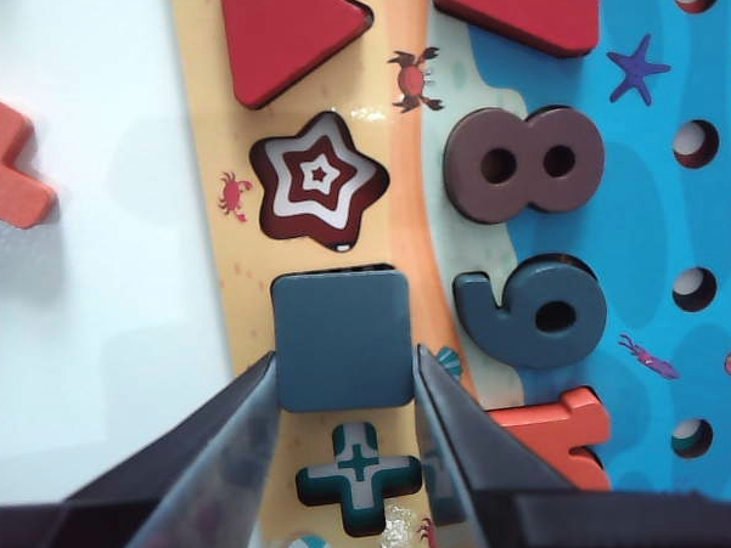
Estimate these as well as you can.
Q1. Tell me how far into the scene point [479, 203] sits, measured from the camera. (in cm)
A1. 13.4cm

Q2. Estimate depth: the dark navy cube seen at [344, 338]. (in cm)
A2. 11.8cm

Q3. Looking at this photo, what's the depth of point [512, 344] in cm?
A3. 14.4cm

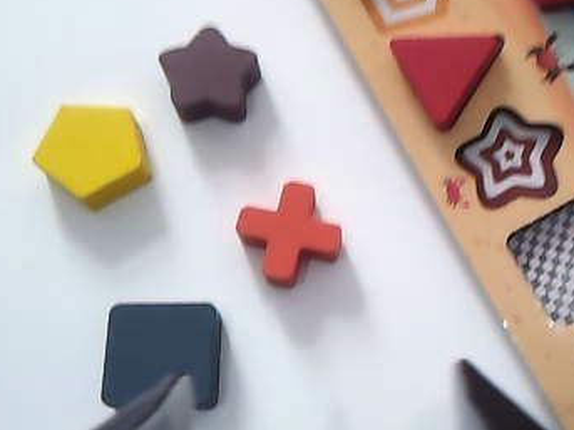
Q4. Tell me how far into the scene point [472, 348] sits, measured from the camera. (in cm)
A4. 24.4cm

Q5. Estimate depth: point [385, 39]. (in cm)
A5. 25.8cm

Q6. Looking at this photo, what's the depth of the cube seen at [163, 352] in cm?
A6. 24.0cm

